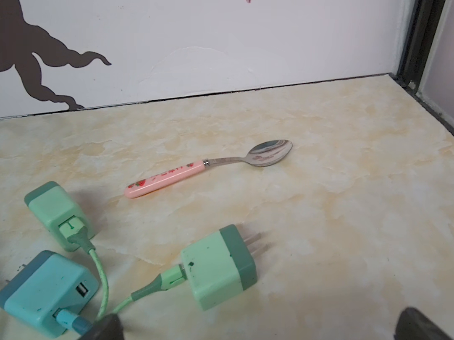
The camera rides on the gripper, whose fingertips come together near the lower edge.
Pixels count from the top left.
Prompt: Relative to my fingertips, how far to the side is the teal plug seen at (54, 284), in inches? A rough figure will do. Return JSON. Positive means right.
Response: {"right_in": -6}

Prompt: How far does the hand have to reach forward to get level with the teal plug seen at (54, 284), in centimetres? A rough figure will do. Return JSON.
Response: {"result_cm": 8}

